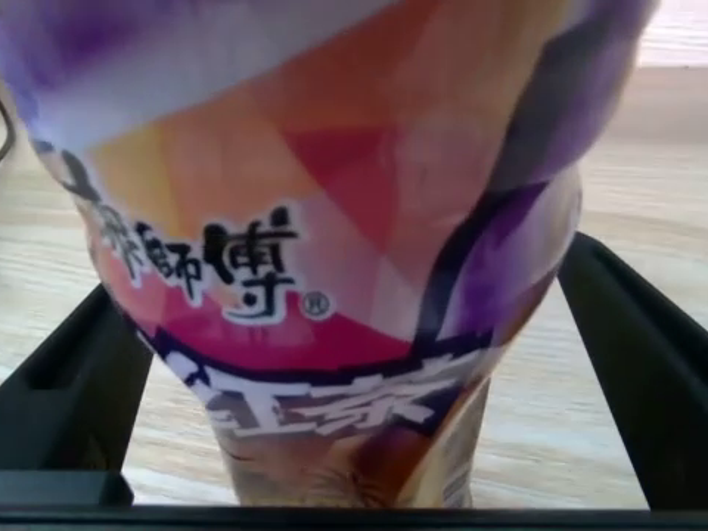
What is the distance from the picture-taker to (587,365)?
0.630 feet

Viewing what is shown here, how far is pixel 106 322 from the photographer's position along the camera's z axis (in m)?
0.090

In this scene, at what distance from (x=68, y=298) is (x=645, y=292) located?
0.239 m

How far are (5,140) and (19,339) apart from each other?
0.734 ft

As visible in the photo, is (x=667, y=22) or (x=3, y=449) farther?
(x=667, y=22)

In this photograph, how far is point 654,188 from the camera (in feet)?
0.886

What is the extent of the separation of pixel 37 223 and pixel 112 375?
24.6 cm

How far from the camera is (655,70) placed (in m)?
0.377

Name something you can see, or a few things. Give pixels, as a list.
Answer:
- bottle (335, 252)

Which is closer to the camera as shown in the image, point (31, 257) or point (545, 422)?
point (545, 422)

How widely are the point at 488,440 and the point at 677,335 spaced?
0.097 meters

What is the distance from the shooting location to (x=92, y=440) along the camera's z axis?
7.8 cm

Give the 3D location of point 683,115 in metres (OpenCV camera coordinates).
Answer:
(0.214, -0.098, 0.324)

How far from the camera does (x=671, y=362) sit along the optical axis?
8.3cm

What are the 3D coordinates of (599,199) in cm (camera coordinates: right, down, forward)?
(13.2, -3.5, 26.6)

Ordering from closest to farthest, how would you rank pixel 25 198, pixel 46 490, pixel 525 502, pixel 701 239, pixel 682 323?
pixel 46 490, pixel 682 323, pixel 525 502, pixel 701 239, pixel 25 198

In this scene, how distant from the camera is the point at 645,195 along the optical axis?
266mm

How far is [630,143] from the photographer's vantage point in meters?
0.302
